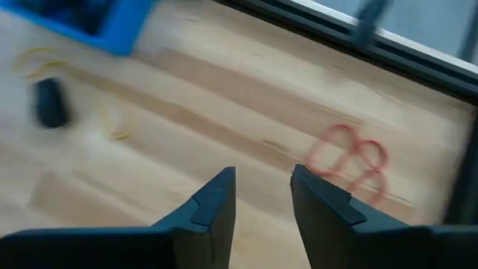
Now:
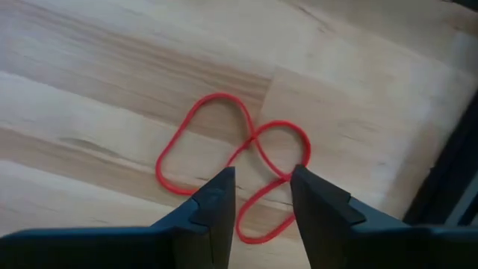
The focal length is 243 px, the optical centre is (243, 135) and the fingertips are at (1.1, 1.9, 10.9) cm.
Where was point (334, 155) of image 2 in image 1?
[401, 161]
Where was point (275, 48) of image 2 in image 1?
[365, 107]
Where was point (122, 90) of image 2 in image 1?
[295, 119]
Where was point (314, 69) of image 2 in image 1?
[384, 116]
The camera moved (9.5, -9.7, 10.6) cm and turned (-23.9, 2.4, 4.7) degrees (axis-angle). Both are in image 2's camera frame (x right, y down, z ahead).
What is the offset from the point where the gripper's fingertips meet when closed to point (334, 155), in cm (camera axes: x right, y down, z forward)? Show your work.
Same point in image 1: (401, 161)
Lens distortion: small
With the camera's turn undone = (401, 161) rotated by (23.9, -2.4, -4.7) degrees = (392, 44)
Parallax in y = 44 - 155 = -111 px
Pixels from centre = 44 - 135 = -91 px
Depth = (focal length × move down - pixels from centre × move ahead) / parallax = (243 × (-9.7) - (-91) × 10.6) / (-111) = (-2357.1 - (-964.6)) / (-111) = -1392.5 / (-111) = 12.5 cm
Right of the camera = (x - centre x) × depth / focal length = (334 - 243) × 12.5 / 243 = 4.7 cm
Down from the camera = (y - centre y) × depth / focal length = (155 - 135) × 12.5 / 243 = 1.0 cm
Offset = (right, down, depth) - fingertips = (4.7, 1.0, 12.5) - (1.1, 1.9, 10.9) = (3.6, -0.9, 1.6) cm
If I closed now, would that point be between the fingertips? no
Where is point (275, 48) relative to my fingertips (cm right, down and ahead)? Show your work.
Same point in image 1: (365, 107)
Lens distortion: small
With the camera's turn undone = (365, 107) rotated by (23.9, -2.4, -4.7) degrees = (363, -18)
Parallax in x = 363 - 275 = 88 px
Pixels from centre = 363 - 243 = 120 px
Depth = (focal length × move right - pixels from centre × move ahead) / parallax = (243 × 9.5 - 120 × 10.6) / 88 = (2308.5 - 1272) / 88 = 1036.5 / 88 = 11.8 cm
Right of the camera = (x - centre x) × depth / focal length = (275 - 243) × 11.8 / 243 = 1.6 cm
Down from the camera = (y - centre y) × depth / focal length = (48 - 135) × 11.8 / 243 = -4.2 cm
Offset = (right, down, depth) - fingertips = (1.6, -4.2, 11.8) - (1.1, 1.9, 10.9) = (0.5, -6.1, 0.9) cm
If I closed now, would that point be between the fingertips? no
